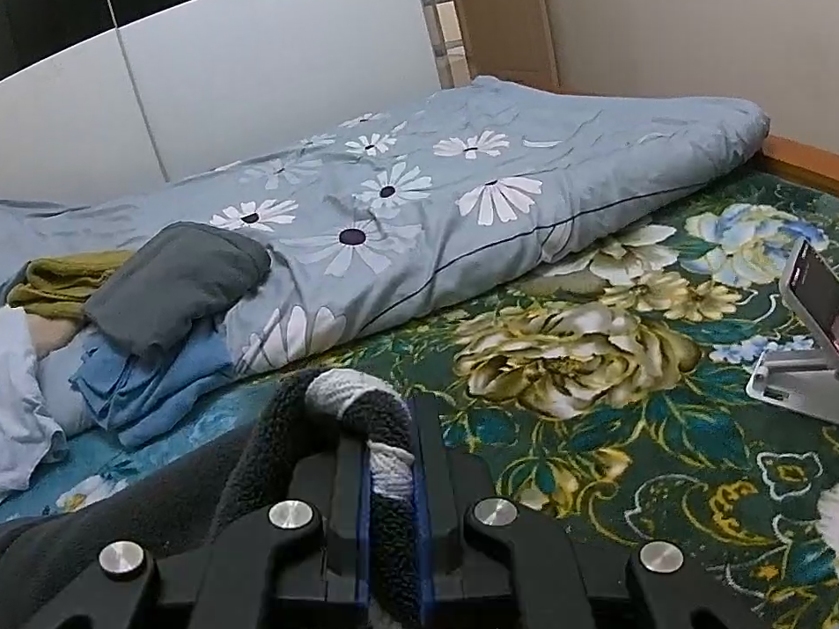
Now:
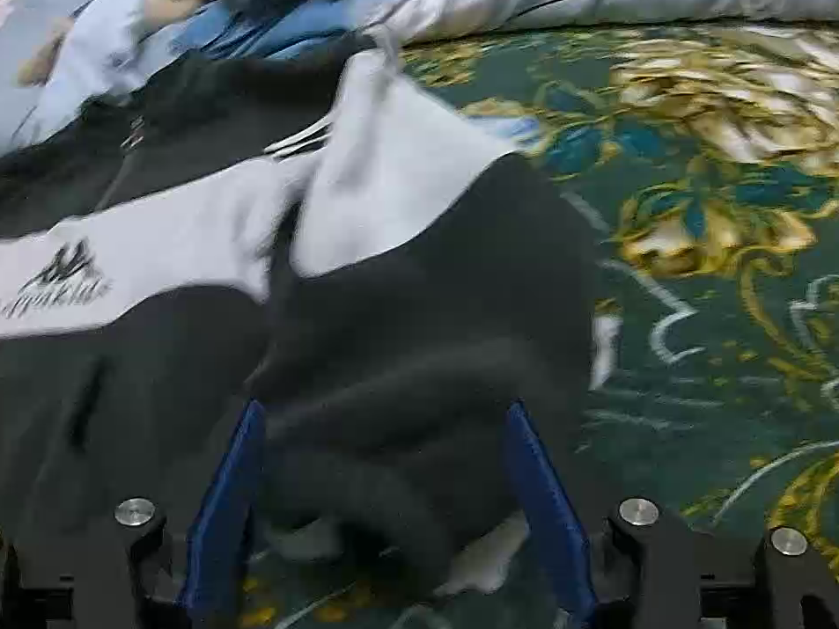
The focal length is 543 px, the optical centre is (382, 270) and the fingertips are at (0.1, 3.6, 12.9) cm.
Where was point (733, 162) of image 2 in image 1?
[562, 420]
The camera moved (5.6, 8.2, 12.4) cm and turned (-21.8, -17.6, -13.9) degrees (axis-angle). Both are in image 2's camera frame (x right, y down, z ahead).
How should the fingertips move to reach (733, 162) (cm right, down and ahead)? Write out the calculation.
In image 1: (562, 420)
Lens distortion: too large to triangulate
Depth by eye ≈ 26.3 cm
Right of the camera ≈ 20.5 cm
Down from the camera ≈ -6.3 cm
Offset = (right, down, depth) − fingertips = (20.5, -6.3, 26.3) − (0.1, 3.6, 12.9) = (20.4, -9.9, 13.4) cm
Between the fingers? no
